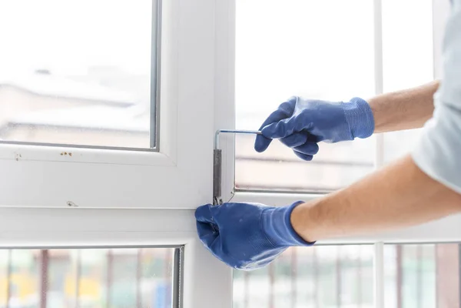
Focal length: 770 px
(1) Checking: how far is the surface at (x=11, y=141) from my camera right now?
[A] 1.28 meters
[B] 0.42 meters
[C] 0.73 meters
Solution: [A] 1.28 meters
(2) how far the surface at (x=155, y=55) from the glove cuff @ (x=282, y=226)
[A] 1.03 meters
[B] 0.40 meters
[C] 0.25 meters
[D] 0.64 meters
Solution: [B] 0.40 meters
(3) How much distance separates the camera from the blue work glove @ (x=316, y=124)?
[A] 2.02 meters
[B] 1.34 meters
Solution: [B] 1.34 meters
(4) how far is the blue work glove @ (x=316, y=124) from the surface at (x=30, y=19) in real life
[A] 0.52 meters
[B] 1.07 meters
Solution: [A] 0.52 meters
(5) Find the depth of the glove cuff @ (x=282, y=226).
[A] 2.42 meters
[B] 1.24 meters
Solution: [B] 1.24 meters
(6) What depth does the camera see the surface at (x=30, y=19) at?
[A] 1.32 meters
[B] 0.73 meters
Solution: [A] 1.32 meters
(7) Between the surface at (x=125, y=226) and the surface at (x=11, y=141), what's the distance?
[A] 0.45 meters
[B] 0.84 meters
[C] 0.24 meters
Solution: [C] 0.24 meters
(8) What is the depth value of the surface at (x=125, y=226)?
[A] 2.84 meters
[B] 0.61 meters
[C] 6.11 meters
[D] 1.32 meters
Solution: [D] 1.32 meters
